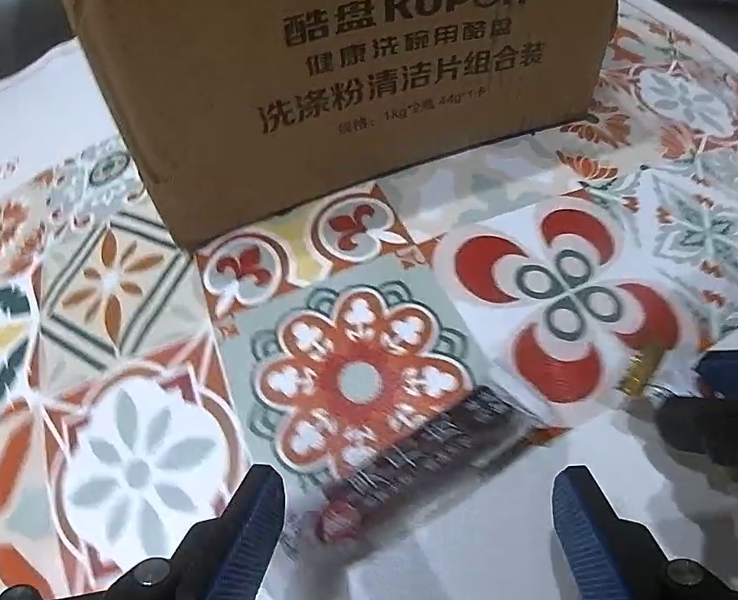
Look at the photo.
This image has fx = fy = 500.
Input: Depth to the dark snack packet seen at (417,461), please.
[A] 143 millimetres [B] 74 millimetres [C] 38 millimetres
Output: A
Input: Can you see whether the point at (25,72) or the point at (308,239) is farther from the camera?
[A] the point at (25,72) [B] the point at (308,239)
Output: A
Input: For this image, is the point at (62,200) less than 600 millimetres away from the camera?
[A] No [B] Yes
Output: B
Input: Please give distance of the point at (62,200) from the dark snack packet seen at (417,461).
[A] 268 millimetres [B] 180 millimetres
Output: A
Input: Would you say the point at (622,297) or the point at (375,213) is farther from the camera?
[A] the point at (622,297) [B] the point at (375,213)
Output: B
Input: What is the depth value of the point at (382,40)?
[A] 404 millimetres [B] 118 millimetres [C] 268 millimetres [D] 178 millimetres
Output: D
